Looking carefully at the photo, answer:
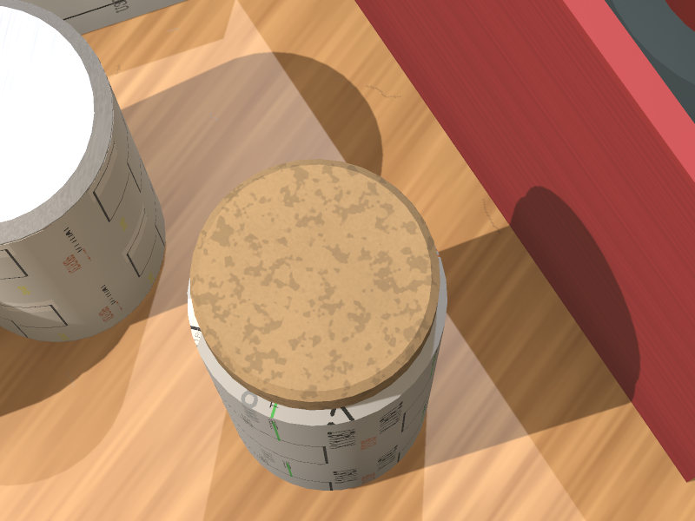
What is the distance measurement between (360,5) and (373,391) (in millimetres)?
210

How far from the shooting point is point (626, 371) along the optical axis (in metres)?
0.50

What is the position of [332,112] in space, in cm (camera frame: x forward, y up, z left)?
(54.3, 4.8, 0.5)

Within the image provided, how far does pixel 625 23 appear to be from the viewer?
495mm

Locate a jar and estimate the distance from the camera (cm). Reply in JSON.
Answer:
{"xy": [320, 319], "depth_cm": 37.0}

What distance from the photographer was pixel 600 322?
0.50m

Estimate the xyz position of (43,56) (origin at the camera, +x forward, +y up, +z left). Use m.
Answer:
(0.418, 0.051, 0.076)

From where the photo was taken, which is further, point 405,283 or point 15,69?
point 15,69

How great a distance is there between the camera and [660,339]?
44.9 cm

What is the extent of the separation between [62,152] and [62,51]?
0.087 ft

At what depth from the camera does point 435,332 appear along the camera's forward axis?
0.39m

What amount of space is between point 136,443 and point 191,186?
0.08m

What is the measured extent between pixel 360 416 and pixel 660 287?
0.09m

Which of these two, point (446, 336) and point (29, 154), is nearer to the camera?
point (29, 154)

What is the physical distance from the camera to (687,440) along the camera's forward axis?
0.48 metres

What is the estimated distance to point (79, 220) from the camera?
424 millimetres

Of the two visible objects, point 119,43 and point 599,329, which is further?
point 119,43

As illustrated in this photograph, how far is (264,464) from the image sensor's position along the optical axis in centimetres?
49.7
